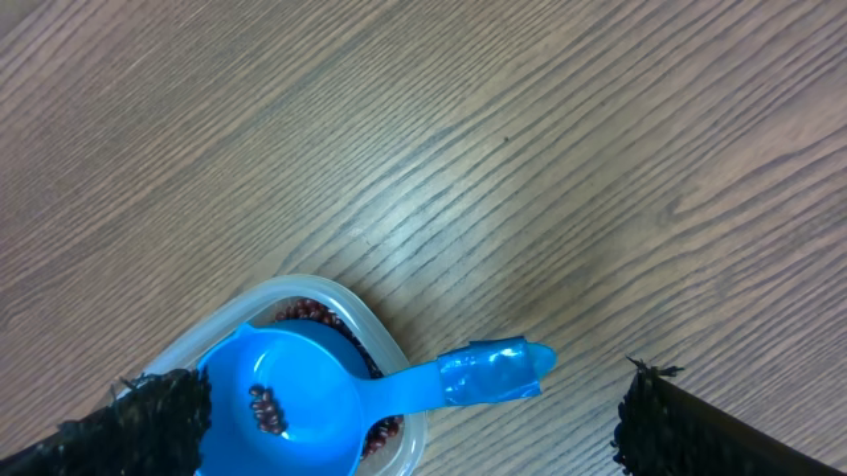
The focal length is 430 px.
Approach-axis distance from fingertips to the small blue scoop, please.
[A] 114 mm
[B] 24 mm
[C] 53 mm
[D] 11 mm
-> A
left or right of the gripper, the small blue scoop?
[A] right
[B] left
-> B
